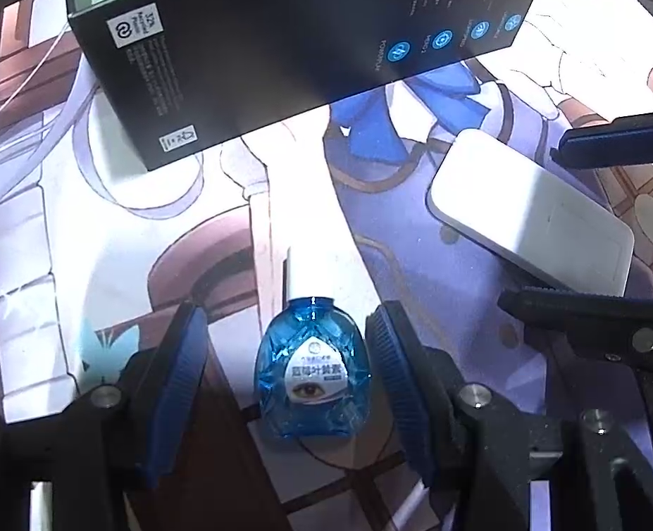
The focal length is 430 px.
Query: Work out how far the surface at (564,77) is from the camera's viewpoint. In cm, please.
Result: 17.5
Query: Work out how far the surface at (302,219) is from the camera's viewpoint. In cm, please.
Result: 14.4
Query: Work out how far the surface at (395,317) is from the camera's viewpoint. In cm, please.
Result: 11.2
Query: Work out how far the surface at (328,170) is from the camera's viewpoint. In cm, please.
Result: 15.0
